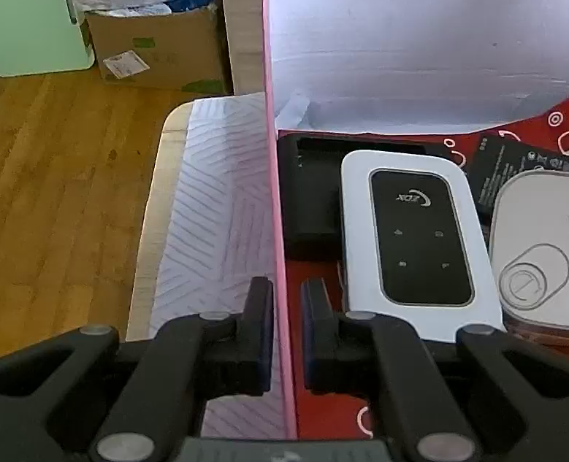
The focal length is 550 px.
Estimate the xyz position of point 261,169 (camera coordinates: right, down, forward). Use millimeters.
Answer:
(-12, -30, 266)

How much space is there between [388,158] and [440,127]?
77mm

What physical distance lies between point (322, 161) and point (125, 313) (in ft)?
2.873

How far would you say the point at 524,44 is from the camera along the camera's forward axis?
0.261m

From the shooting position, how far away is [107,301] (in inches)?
41.25

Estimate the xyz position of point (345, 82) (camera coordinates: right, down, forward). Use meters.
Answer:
(0.033, -0.078, 0.278)

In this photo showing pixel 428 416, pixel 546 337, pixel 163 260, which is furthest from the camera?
pixel 163 260

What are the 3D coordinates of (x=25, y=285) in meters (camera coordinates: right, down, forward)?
(-0.554, 0.129, 1.070)

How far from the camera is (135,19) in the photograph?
1.249 meters

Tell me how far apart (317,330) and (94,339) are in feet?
0.139

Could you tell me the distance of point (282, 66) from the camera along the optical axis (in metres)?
0.269

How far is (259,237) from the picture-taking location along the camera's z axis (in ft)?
0.791

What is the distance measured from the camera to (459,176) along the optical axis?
233mm

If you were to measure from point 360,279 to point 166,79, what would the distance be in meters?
1.314

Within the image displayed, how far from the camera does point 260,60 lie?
1.235 metres

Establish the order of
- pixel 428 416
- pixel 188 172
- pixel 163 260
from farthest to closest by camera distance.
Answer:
1. pixel 188 172
2. pixel 163 260
3. pixel 428 416

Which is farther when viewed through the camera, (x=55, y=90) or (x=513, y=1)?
(x=55, y=90)

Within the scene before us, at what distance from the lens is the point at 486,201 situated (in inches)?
9.79

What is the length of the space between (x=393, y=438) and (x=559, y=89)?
0.284 metres

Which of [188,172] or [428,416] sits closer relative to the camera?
[428,416]

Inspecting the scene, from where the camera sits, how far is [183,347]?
0.290ft

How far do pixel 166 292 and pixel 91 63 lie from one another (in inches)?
57.34
